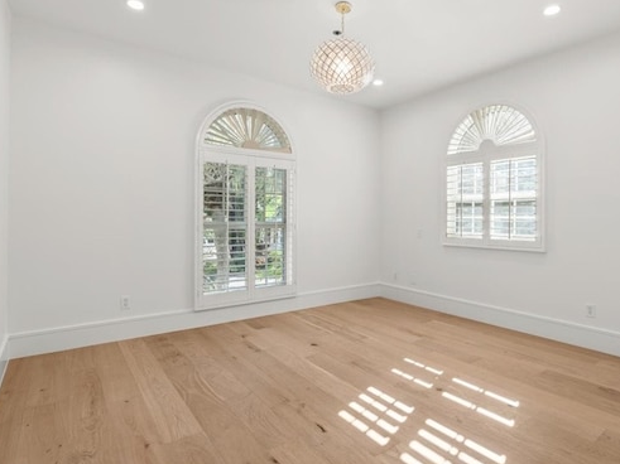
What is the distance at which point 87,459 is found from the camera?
1940 mm

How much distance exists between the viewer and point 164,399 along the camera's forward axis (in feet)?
8.29

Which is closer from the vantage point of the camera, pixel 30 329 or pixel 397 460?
pixel 397 460

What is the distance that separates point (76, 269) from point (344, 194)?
10.6 feet

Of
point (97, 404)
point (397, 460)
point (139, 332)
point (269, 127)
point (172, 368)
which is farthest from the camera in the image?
point (269, 127)

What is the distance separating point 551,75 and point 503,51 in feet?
1.80

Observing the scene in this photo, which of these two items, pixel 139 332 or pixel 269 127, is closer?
pixel 139 332

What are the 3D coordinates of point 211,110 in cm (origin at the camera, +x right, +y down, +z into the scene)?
(-109, -138, 413)

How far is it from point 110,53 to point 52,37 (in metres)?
0.44

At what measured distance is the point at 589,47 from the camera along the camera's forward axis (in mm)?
3057

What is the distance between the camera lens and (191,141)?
4.04m

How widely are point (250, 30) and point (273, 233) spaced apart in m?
2.26

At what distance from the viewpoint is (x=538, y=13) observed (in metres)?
2.72

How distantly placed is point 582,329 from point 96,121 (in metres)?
5.03

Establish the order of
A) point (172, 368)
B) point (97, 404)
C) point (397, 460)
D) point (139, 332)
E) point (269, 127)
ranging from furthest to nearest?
point (269, 127) > point (139, 332) > point (172, 368) > point (97, 404) > point (397, 460)

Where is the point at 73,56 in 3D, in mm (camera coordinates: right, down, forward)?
(-2148, -1629, 3485)

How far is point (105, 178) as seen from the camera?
144 inches

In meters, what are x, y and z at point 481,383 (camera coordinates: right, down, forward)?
(1.27, 1.11, 2.54)

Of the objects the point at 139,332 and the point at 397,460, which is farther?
the point at 139,332

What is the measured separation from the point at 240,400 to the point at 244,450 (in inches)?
21.4

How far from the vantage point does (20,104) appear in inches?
130

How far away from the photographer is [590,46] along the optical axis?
305 cm

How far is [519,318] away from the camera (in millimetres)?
3676
